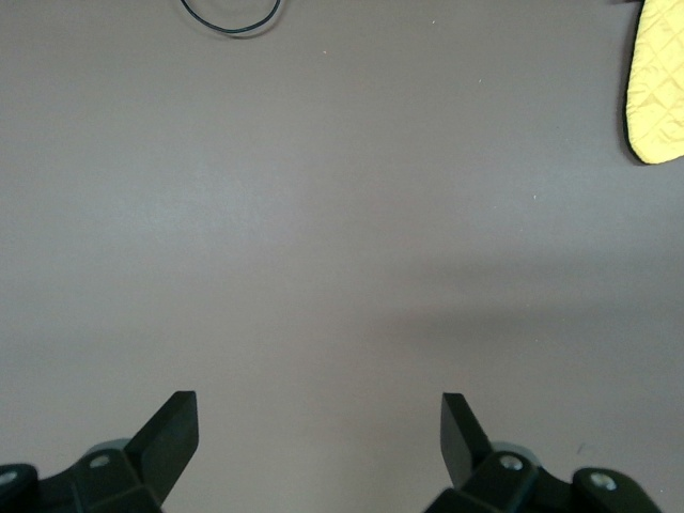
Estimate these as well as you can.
### For this image, determine the depth of pixel (544, 237). (in mm) A rough figure will do. Say it as you would aloud.
Five hundred eighty-eight millimetres.

### From the camera, how far is pixel (260, 154) in mm? A rough figure will do. Say it as you would aloud.
Five hundred seventy-eight millimetres.

### If I drew a straight line from the mitt at (654, 86) to pixel (260, 154), how long would it be in mm? A rough figure will do. Say it as you would aloud.
Five hundred forty-nine millimetres.

### The mitt at (654, 86) is less than 300 millimetres from camera, true? (yes/no)
No.

### how far away is pixel (202, 71) from the camera in this shot
(in mm) A rough figure will do. Say it as you would aloud.
Five hundred seventy millimetres.

